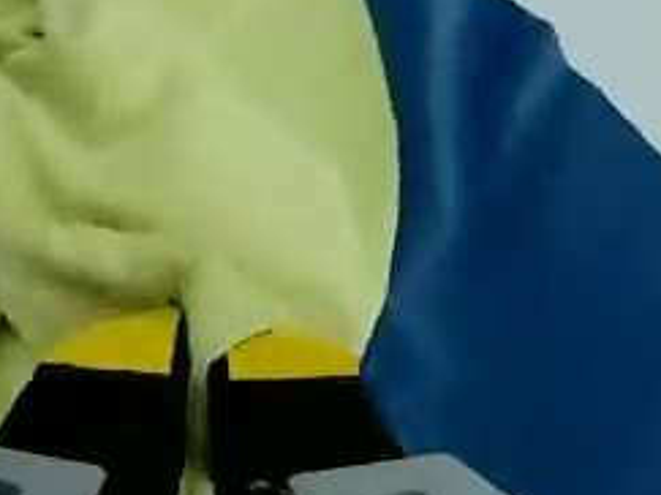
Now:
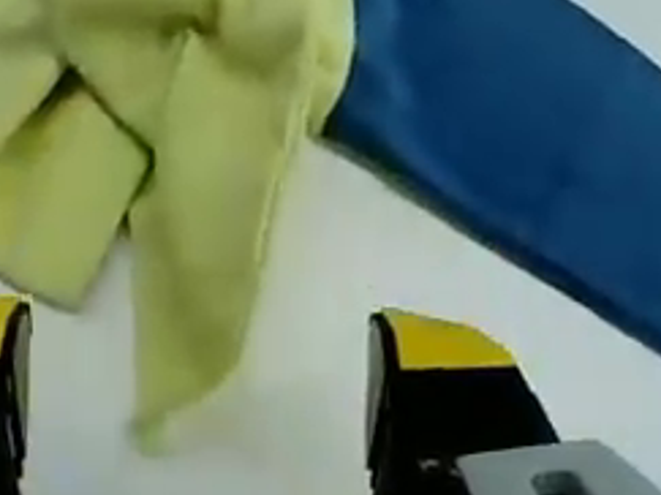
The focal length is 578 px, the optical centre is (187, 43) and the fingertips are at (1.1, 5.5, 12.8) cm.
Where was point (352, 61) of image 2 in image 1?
[377, 324]
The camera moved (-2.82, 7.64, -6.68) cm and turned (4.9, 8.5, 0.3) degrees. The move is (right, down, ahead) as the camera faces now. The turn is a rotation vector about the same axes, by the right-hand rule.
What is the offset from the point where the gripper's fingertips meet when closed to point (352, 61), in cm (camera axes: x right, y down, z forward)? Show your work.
Match in image 1: (377, 324)
Lens distortion: large, but it mostly cancels out here
Without the rotation = (377, 324) rotated by (-4.9, -8.5, -0.3) degrees = (294, 375)
Parallax in y = 375 − 61 = 314 px
Pixels from centre = 375 − 43 = 332 px
Depth = (focal length × move down − pixels from centre × move ahead) / parallax = (578 × 7.64 − 332 × (-6.68)) / 314 = (4415.92 − (-2217.76)) / 314 = 6633.68 / 314 = 21.1 cm
Right of the camera ≈ 6.2 cm
Down from the camera ≈ 0.7 cm
Offset = (right, down, depth) − fingertips = (6.2, 0.7, 21.1) − (1.1, 5.5, 12.8) = (5.1, -4.8, 8.3) cm
If I closed now, would that point be between the fingertips? no
